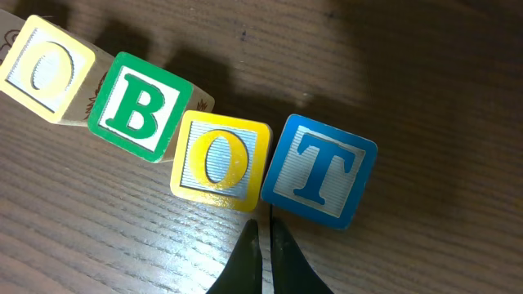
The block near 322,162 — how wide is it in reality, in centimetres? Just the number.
3.0
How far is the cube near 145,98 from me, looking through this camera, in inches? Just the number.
3.5
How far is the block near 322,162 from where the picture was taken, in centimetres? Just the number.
8.4
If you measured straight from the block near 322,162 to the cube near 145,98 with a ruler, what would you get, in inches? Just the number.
2.5
